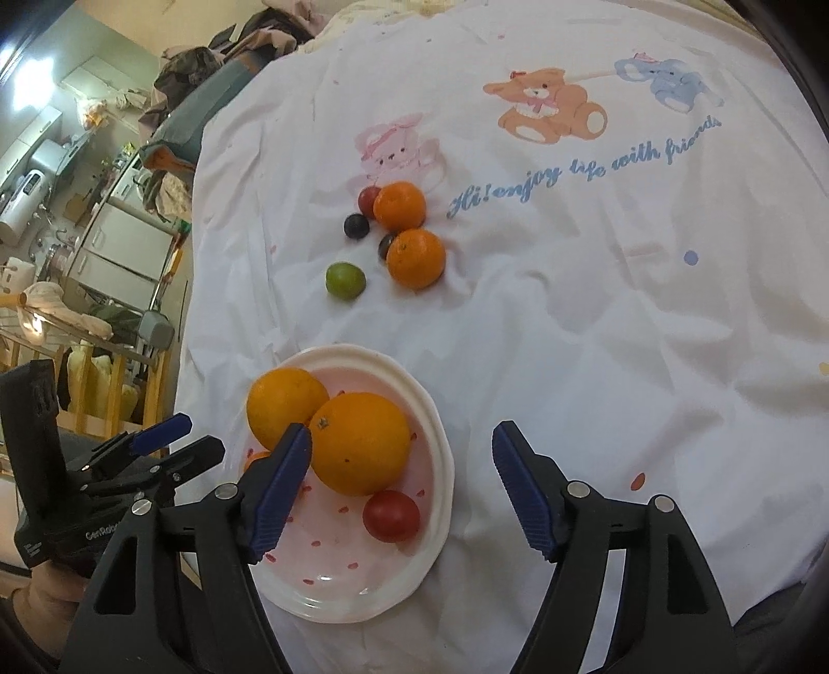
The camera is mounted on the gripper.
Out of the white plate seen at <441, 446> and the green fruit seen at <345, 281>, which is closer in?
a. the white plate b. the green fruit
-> a.
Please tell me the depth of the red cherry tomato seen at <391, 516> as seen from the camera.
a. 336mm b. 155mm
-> b.
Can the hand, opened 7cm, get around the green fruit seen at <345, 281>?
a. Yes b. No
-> a.
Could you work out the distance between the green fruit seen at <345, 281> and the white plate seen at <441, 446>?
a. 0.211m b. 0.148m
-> b.
